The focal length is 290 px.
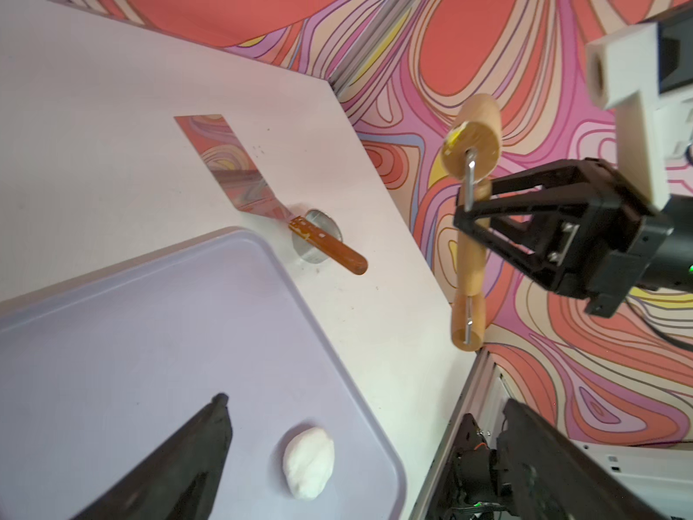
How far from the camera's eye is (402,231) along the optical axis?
64.0 centimetres

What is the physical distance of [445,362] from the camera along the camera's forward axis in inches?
21.57

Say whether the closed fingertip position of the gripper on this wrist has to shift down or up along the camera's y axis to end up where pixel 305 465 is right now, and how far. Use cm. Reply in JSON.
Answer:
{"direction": "down", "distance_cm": 14.0}

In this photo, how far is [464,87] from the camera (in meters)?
0.578

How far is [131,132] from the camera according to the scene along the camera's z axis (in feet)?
1.105

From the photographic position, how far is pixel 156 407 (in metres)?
0.253

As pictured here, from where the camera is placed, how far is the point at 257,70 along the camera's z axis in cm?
53.7

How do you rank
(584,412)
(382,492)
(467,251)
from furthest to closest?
(584,412), (382,492), (467,251)

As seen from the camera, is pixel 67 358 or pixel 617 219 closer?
pixel 617 219

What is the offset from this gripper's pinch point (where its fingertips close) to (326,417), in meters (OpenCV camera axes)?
(-0.028, 0.124, 0.250)

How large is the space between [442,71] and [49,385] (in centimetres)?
72.2

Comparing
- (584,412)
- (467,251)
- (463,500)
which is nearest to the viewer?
(467,251)

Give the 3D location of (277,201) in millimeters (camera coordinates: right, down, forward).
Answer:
(-101, -81, 436)

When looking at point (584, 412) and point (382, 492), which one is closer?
point (382, 492)

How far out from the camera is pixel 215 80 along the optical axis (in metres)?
0.454

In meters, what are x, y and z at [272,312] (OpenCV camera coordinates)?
(-0.088, 0.059, 0.356)

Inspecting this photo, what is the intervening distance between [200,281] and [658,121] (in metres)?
0.373

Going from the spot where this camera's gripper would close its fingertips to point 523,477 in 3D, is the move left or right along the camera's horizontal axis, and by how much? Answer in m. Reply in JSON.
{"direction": "right", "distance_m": 0.046}

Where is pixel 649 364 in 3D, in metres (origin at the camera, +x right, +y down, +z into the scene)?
(0.560, 0.180, 0.506)

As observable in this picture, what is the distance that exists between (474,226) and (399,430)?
0.321m

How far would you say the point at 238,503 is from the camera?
0.262m

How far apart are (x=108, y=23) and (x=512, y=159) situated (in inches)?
25.79

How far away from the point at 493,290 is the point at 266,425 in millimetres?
546

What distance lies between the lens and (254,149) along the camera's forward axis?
450mm

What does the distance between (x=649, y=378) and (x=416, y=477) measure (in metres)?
0.486

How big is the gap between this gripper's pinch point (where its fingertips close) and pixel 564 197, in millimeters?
175
